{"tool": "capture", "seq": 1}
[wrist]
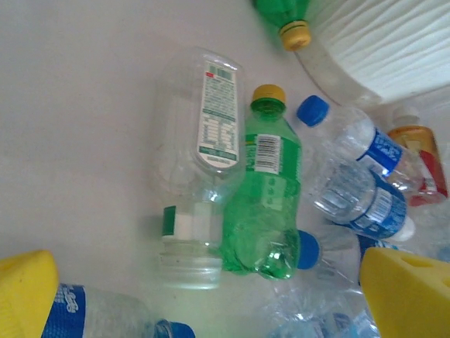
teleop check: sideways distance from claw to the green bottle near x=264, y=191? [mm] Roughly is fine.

41 millimetres right

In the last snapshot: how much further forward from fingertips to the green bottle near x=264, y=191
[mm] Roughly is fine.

~112 millimetres

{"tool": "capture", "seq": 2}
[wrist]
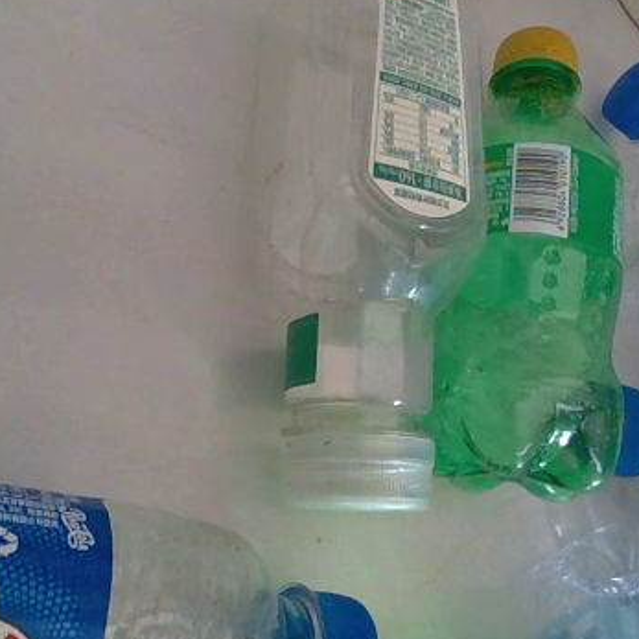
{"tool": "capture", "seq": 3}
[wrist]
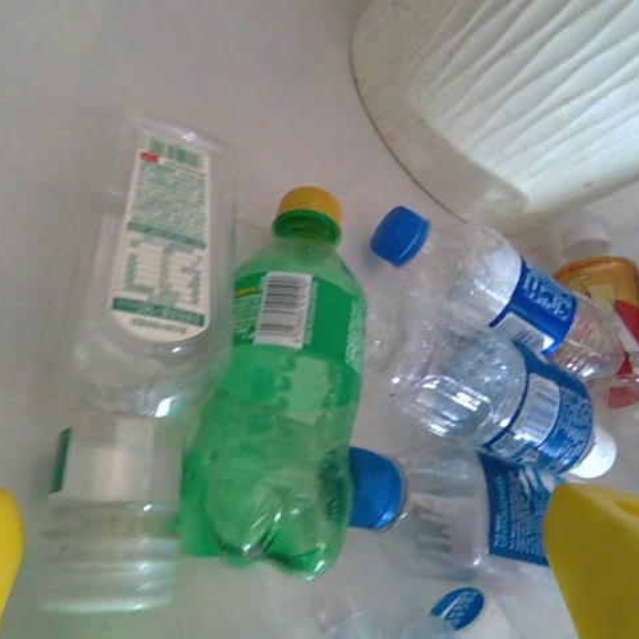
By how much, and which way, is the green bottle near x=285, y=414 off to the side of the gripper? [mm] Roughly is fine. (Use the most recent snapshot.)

2 millimetres right

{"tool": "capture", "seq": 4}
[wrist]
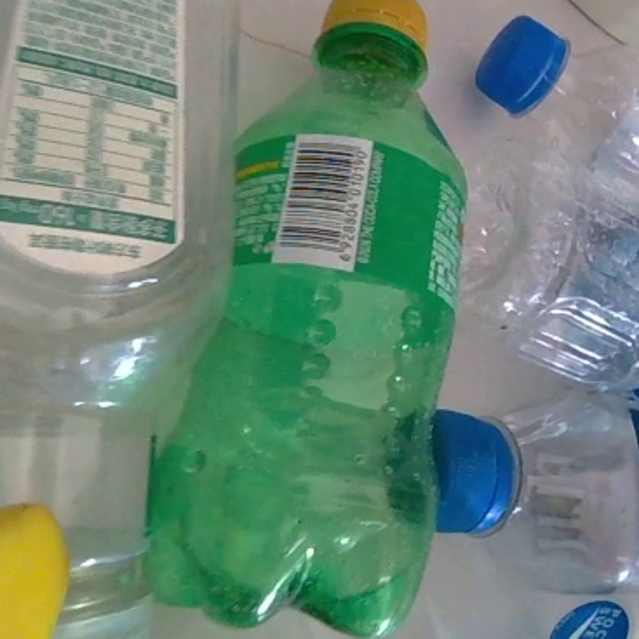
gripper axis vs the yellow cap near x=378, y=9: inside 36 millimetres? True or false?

False

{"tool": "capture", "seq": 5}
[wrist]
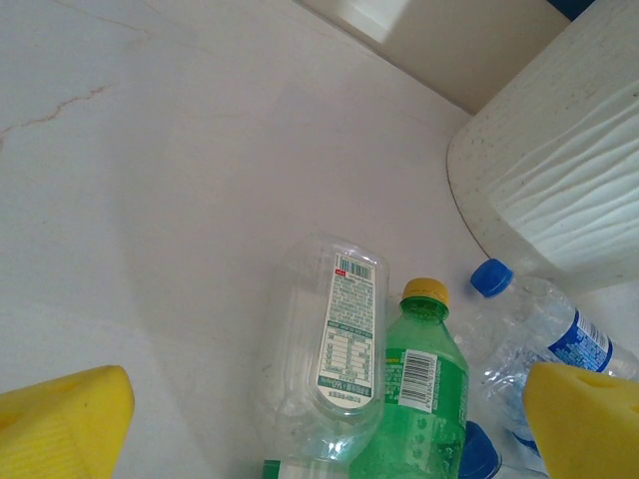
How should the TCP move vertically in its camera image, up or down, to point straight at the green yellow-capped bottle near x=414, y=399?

Down

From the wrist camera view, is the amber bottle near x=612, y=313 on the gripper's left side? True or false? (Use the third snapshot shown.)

False

